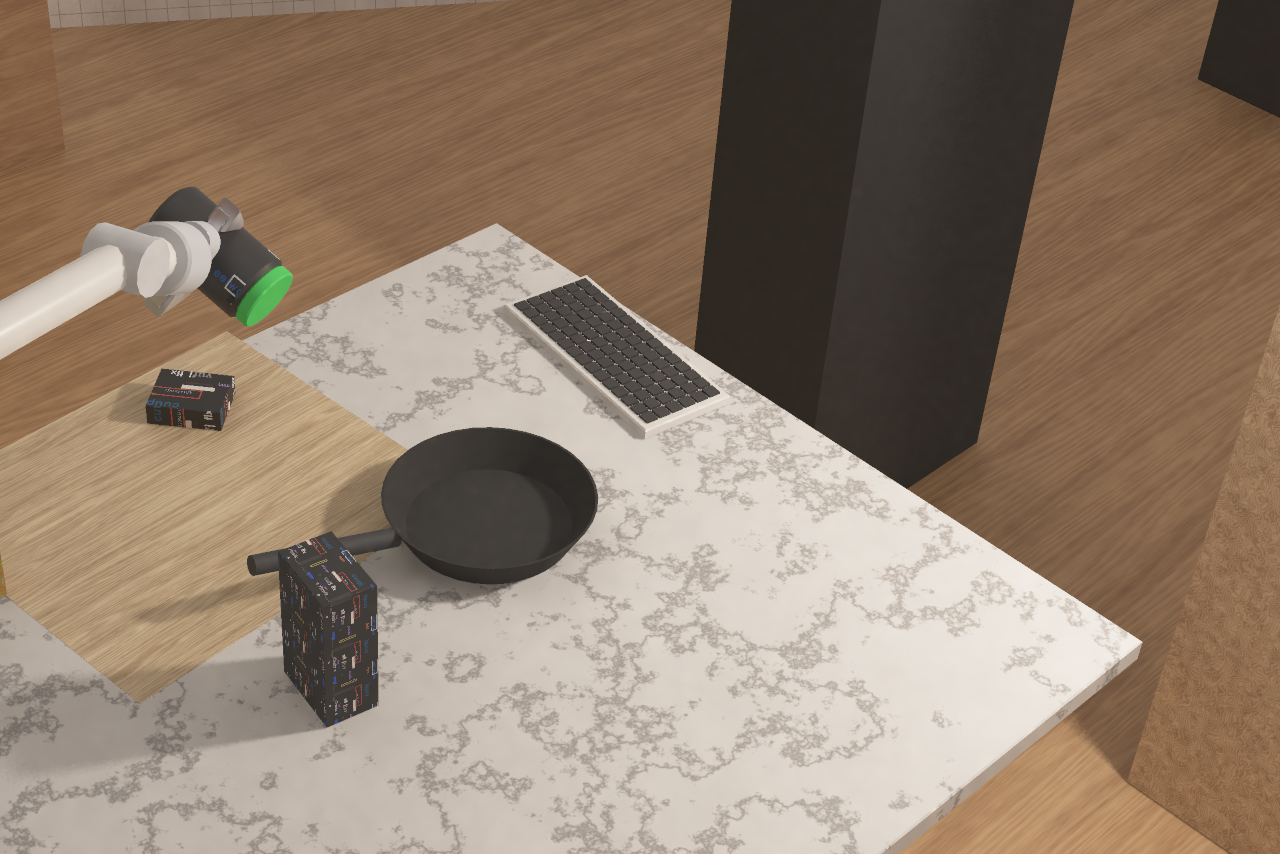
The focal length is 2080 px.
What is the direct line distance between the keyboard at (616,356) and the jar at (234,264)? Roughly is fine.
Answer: About 2 feet, straight-line.
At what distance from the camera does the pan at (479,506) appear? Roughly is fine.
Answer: The pan at (479,506) sits about 8 feet away.
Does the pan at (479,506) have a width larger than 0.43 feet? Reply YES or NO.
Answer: YES
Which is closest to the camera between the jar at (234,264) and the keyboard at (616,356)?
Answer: That's the jar.
